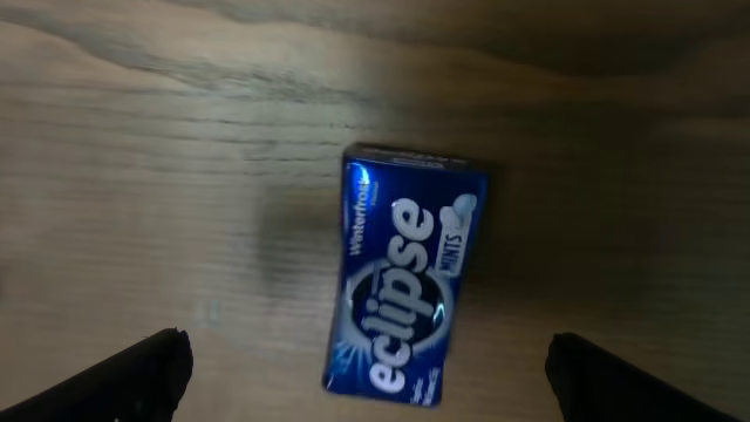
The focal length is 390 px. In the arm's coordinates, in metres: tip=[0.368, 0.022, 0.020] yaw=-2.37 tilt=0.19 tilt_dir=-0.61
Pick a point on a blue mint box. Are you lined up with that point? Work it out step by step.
Blue mint box: at (404, 287)
Where the gripper would land: (375, 309)
Gap right in the image ≈ 0.008 m
Gap up in the image ≈ 0.007 m
Image right, in the arm's axes = (cos(yaw), sin(yaw)) = (cos(-2.37), sin(-2.37)) = (-0.717, -0.697)
Image up, in the arm's axes = (-sin(yaw), cos(yaw)) = (0.697, -0.717)
Move = gap right * image right + gap up * image up = 0.008 * (-0.717, -0.697) + 0.007 * (0.697, -0.717) = (-0.001, -0.011) m
Target = tip + move = (0.368, 0.022) + (-0.001, -0.011) = (0.367, 0.011) m
Distance to move = sqrt((-0.001)^2 + (-0.011)^2) = 0.011 m
Lined up (within 0.02 m)? 0.011 < 0.02, so yes
